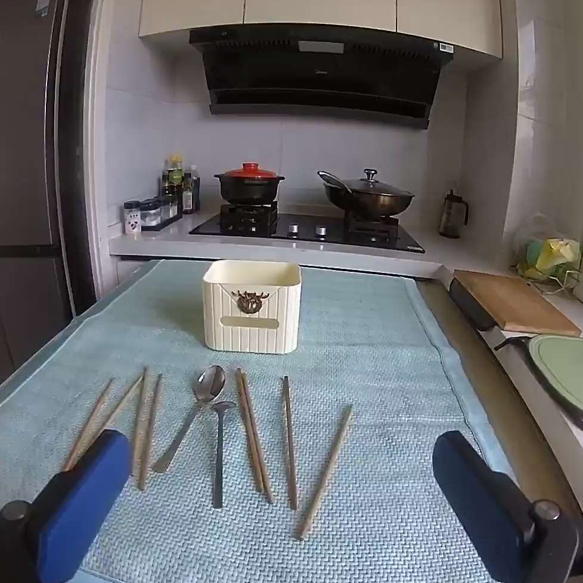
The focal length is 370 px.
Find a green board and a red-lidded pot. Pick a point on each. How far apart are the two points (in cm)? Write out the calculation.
Green board: pixel (582, 385), depth ≈ 41.5 cm
Red-lidded pot: pixel (248, 186), depth ≈ 118.1 cm
Difference across the image ≈ 80.0 cm
Depth difference = 118.1 - 41.5 = 76.6 cm
Straight-line distance = sqrt(difference across the image^2 + depth difference^2) = sqrt(80.0^2 + 76.6^2) = 110.8 cm
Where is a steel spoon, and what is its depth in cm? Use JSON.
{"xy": [211, 383], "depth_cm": 51.7}
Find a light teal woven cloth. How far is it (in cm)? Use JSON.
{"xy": [387, 571], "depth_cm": 27.7}
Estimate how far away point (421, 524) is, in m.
0.326
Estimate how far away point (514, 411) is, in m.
0.492
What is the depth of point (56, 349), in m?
0.593
